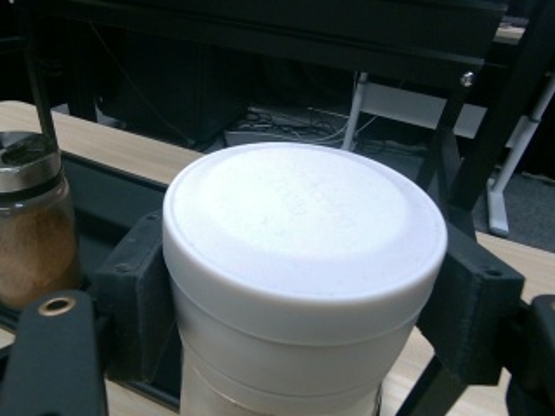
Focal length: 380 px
Prompt: For pixel 285,84 and the white-lidded round jar seen at 297,260, whose distance to the camera is larger? Answer in JSON.
Response: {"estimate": "pixel 285,84"}

Prompt: Pixel 351,278 and pixel 356,179: which of them is farther from the lens? Answer in JSON.
Response: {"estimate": "pixel 356,179"}

Prompt: Tell me the distance from the camera to pixel 552,158. Measure in millimetres. Answer in JSON.
Response: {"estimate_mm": 1995}

Prompt: What's the camera depth reading for pixel 503,290 in millimetres? Answer in JSON.
Response: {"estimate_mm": 71}

Prompt: Camera distance of pixel 238,92 in millimetres? Answer in JSON.
Response: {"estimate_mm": 2237}

Prompt: How far apart, point to point, are pixel 351,278 and the white-lidded round jar seen at 297,260 in millimetres? Answer in JSON.
Response: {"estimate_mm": 9}

Prompt: how far away is pixel 82,227 from the camera in this shot
Measure in millimetres. Answer in JSON.
Response: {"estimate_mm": 352}

Prompt: need distance pixel 285,84 to pixel 238,92
Measure in millimetres. Answer in JSON.
Response: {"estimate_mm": 347}

